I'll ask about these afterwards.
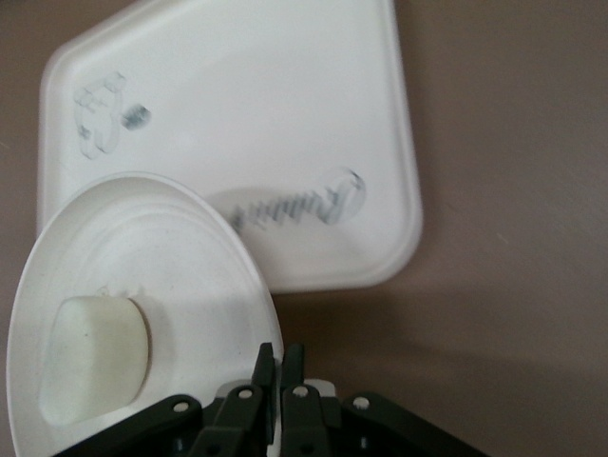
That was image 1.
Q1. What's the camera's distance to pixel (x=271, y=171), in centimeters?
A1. ~22.1 centimeters

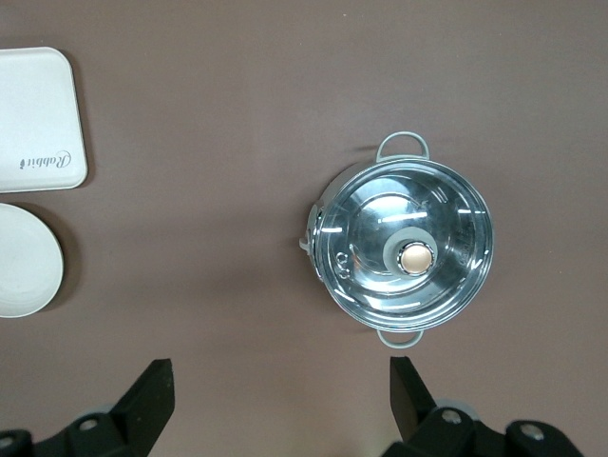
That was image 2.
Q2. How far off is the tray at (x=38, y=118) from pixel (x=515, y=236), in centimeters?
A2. ~82.1 centimeters

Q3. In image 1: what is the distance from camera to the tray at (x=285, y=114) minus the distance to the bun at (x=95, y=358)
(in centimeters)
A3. ~4.1 centimeters

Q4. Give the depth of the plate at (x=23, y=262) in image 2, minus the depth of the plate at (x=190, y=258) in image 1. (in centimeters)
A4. 43.7 centimeters

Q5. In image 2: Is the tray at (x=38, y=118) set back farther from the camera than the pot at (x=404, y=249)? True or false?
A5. True

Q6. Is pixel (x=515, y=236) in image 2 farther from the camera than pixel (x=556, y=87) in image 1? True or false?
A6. True

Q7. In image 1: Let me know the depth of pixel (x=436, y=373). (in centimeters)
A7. ~17.4 centimeters

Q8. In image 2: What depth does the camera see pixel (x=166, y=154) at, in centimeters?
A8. ~60.6 centimeters

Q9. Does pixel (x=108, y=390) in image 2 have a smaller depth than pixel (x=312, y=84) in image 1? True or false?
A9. False

